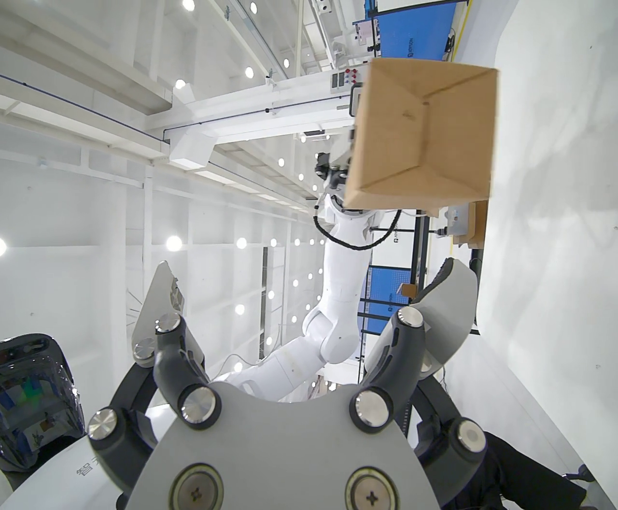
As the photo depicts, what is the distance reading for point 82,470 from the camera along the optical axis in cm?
23.0

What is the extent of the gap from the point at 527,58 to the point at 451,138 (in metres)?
0.350

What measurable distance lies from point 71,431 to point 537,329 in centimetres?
70.4

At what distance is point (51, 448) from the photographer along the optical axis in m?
0.325

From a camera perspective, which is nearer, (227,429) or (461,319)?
(227,429)

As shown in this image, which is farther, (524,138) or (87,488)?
(524,138)

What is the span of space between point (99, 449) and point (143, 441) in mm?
11

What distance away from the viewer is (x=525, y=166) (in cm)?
31.4

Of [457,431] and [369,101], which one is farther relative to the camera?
[369,101]

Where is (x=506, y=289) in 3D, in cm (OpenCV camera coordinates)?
(35.0, 6.3, 36.0)

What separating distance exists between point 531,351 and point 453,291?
344 millimetres

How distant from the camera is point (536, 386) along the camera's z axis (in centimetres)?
26.1

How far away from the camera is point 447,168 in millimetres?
146

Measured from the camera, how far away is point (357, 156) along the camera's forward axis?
0.500ft

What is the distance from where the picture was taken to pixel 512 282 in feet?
1.118

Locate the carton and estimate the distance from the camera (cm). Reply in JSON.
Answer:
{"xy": [425, 136], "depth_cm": 14.6}

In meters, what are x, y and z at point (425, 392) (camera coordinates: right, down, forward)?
(0.045, 0.049, 0.078)

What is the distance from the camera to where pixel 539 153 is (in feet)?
0.921
